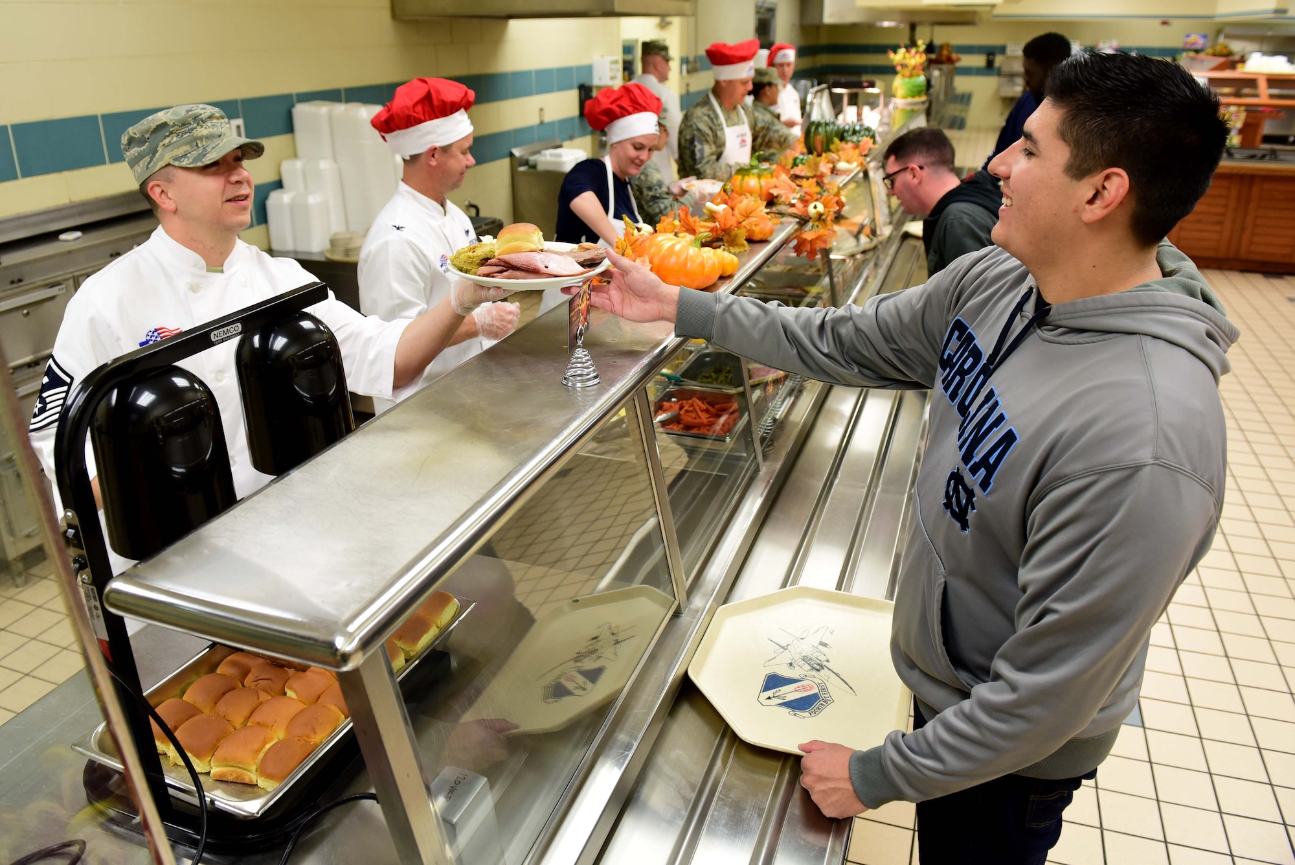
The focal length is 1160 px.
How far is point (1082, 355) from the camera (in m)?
1.38
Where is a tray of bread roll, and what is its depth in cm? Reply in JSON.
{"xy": [263, 716], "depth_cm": 143.2}
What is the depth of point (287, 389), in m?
1.42
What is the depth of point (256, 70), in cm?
367.9
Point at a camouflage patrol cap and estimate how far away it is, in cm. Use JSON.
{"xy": [181, 140], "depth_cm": 198.0}
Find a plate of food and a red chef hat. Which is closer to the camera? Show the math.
Plate of food: at (527, 260), depth ≈ 167.0 cm
Red chef hat: at (425, 115), depth ≈ 275.7 cm
Compare the depths: 167.0 < 275.7
Closer to the camera: plate of food
